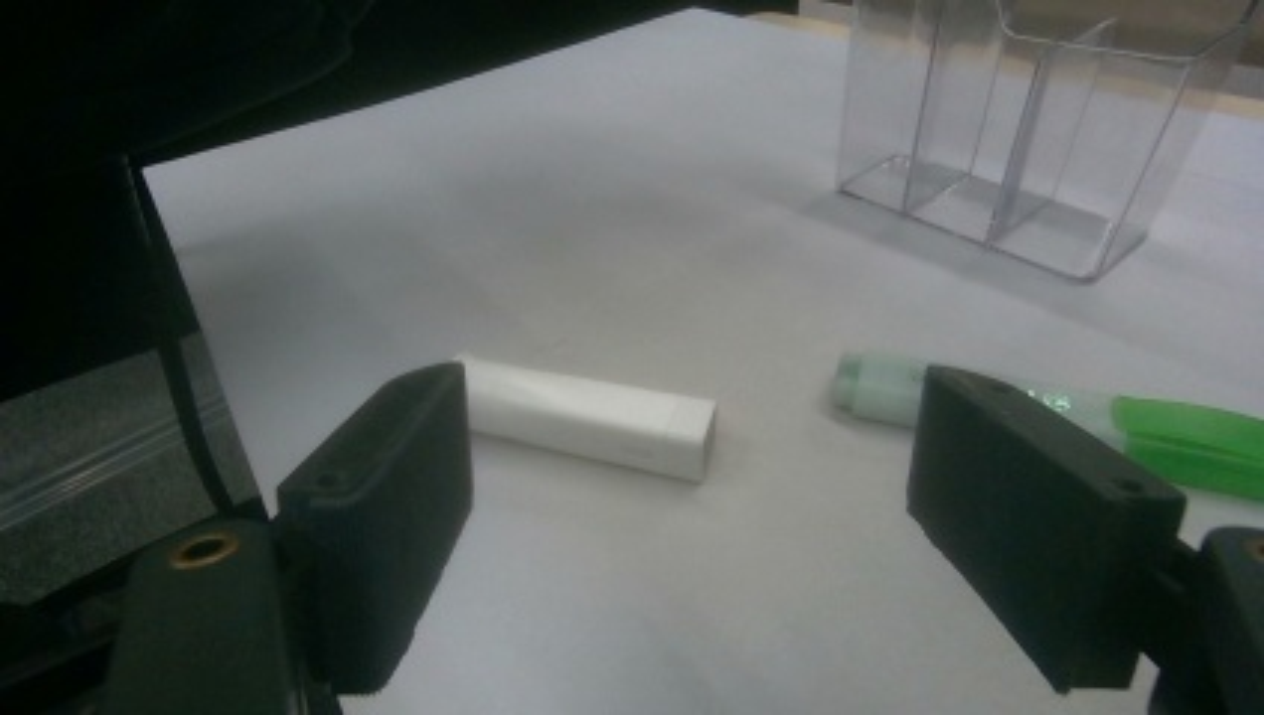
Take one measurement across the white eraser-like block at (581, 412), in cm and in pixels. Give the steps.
True size ≈ 2.4 cm
Opposite edges: (574, 453), (587, 379)
Size in the image = √((587 - 574)² + (453 - 379)²) = 75 px
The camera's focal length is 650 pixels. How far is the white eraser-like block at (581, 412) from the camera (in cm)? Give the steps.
Depth = focal length × true size / size in the image = 650 × 2.4 / 75 = 20.8 cm
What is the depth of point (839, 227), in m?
0.310
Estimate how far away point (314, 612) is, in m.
0.066
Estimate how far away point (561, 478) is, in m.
0.210
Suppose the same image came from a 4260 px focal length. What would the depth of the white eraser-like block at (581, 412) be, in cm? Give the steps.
Depth = focal length × true size / size in the image = 4260 × 2.4 / 75 = 136.3 cm
